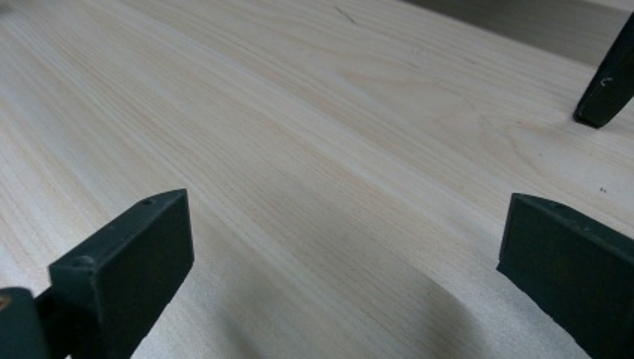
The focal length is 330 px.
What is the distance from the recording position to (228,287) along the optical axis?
13.0cm

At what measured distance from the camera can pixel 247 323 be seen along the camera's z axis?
4.79 inches

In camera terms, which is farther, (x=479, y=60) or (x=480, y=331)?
(x=479, y=60)

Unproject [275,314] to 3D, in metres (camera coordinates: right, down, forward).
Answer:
(-0.016, 0.052, 0.124)

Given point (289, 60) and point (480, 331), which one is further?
point (289, 60)

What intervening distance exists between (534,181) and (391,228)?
3.15 inches

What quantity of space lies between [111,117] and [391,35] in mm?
202

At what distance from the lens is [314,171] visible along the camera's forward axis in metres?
0.167

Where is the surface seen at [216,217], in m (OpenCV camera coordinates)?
(-0.047, 0.018, 0.150)

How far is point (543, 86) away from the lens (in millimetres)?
208

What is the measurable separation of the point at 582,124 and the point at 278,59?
0.193 m

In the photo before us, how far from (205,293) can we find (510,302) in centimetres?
12.0

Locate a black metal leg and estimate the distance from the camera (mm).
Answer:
(607, 80), 162 mm

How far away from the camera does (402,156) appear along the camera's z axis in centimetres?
17.3

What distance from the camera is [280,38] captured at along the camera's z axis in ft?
0.816

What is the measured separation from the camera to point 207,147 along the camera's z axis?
0.584 ft

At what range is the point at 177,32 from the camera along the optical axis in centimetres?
25.6

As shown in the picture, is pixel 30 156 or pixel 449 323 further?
pixel 30 156
